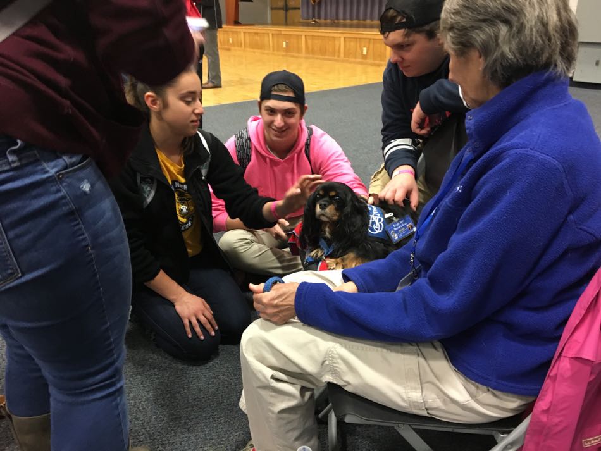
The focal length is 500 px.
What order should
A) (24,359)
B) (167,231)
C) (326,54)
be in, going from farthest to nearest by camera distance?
(326,54), (167,231), (24,359)

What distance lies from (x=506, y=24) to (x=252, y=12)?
15.5 metres

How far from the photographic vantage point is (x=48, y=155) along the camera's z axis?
0.77 meters

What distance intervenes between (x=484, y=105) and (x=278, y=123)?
4.62ft

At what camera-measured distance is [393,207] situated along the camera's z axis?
2.01m

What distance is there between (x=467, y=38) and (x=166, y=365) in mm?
1537

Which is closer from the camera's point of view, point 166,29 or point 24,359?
point 166,29

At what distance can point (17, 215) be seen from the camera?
29.5 inches

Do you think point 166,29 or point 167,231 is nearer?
point 166,29

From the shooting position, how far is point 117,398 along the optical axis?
3.30 ft

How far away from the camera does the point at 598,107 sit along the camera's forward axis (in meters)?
5.48

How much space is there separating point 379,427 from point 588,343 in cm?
90

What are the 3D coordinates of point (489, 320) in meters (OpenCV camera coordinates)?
(0.38, 0.19, 1.01)

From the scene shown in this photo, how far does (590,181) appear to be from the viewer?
34.8 inches

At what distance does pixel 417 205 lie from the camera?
2021 mm

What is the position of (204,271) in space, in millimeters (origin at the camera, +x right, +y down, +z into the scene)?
(-408, 193, 2131)

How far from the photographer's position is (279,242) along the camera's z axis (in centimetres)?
250

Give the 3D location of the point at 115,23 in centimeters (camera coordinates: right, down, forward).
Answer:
(-28, -31, 77)

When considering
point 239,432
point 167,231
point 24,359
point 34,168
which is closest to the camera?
point 34,168

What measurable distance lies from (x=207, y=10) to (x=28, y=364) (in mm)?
4623

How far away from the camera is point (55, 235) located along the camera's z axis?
0.79 meters

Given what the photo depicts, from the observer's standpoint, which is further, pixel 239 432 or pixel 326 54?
pixel 326 54

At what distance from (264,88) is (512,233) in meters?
1.67
